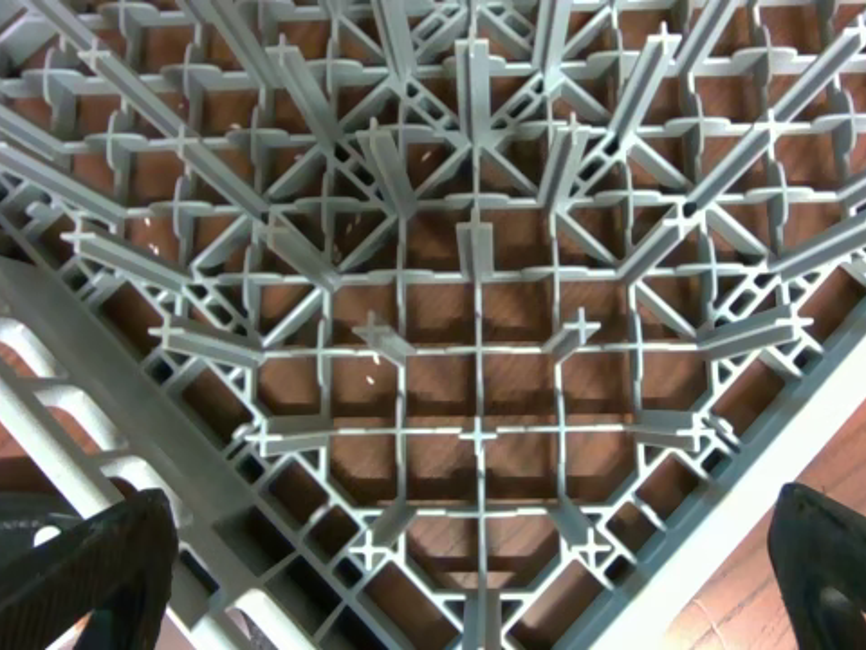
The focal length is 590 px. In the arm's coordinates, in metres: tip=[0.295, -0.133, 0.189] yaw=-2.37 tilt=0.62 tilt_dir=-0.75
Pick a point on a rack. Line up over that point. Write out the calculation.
Rack: at (479, 271)
Where the gripper would land: (486, 472)
Error right in the picture ≈ -0.004 m
Error up in the picture ≈ 0.089 m
Picture right, in the arm's axes = (cos(yaw), sin(yaw)) = (cos(-2.37), sin(-2.37)) = (-0.717, -0.697)
Picture up, in the arm's axes = (-sin(yaw), cos(yaw)) = (0.697, -0.717)
Move = error right × picture right + error up × picture up = -0.004 × (-0.717, -0.697) + 0.089 × (0.697, -0.717) = (0.065, -0.061) m
Goal = tip + move = (0.295, -0.133) + (0.065, -0.061) = (0.360, -0.194) m
Distance to move = √(0.065² + (-0.061)²) = 0.089 m
Already lined up (within 0.02 m)? 0.089 ≥ 0.02, so no
